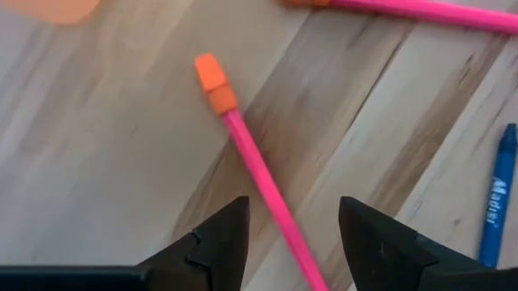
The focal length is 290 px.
Operator: If this photo is mirrored horizontally, which side of the pink pencil at pixel (253, 167) will the blue crayon at pixel (499, 198) be on, left or right?
Robot: Left.
Operator: Turn this picture upside down. Is the blue crayon at pixel (499, 198) then on the left or right of the pink pencil at pixel (253, 167)?
Robot: Left.
